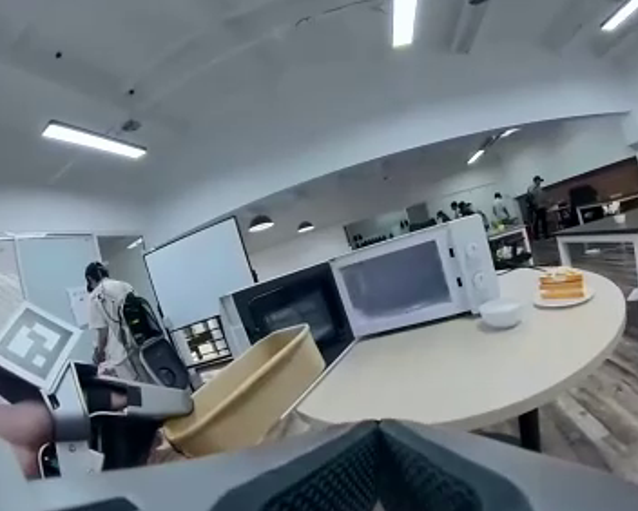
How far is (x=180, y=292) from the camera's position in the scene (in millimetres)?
2724

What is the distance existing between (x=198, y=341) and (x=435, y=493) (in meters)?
4.294

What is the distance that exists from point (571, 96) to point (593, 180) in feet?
4.543

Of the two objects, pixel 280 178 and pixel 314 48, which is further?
pixel 280 178

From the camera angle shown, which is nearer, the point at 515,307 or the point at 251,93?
the point at 515,307

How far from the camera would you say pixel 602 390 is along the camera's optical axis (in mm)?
776

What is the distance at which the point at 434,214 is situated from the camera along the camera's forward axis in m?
4.236

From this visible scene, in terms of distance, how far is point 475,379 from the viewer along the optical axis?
1.151 feet

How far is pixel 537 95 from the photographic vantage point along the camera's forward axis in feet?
9.070

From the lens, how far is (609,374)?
835 millimetres

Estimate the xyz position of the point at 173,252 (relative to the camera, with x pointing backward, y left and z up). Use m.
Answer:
(-2.722, 1.469, 0.042)

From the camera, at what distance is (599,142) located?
2857 millimetres

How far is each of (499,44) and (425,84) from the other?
4.272ft

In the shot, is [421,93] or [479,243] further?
[421,93]

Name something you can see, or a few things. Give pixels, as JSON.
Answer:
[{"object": "container", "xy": [231, 394]}]

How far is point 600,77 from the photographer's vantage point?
243.0 cm

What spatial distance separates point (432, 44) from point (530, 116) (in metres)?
1.644

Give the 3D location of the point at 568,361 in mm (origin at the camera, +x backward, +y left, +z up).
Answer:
(-275, -357, -154)
